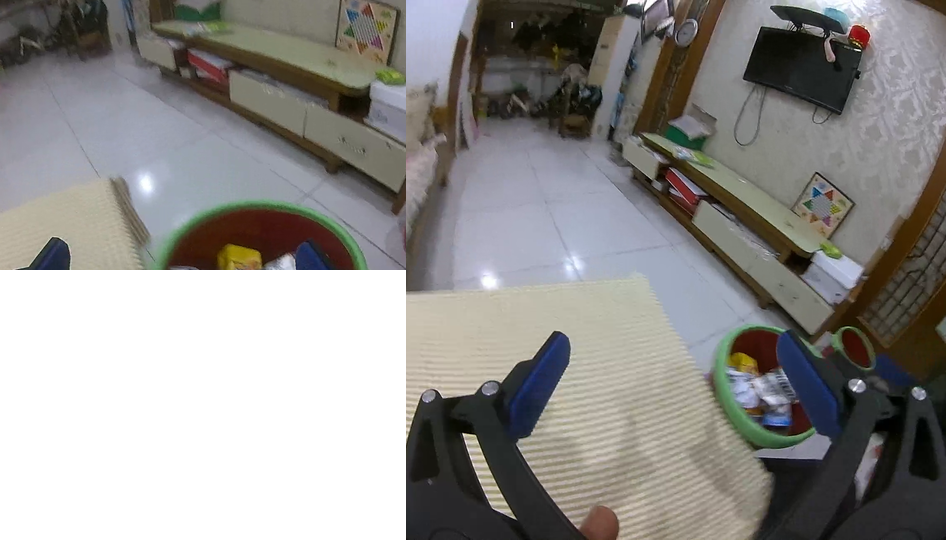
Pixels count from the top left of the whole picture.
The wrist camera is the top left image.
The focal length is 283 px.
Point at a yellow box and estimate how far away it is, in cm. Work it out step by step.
Position in the image: (239, 261)
Edges: (217, 267), (258, 250)
Size in pixels = sqrt((258 - 217)**2 + (267 - 250)**2) = 44 px
Real size ~ 6.4 cm
Distance = focal length * real size / size in pixels = 283 * 6.4 / 44 = 41.2 cm
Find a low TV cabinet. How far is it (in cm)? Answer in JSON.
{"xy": [296, 72], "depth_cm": 99.5}
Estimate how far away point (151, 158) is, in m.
1.28
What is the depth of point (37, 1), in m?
3.49
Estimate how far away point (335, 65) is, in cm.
95.3
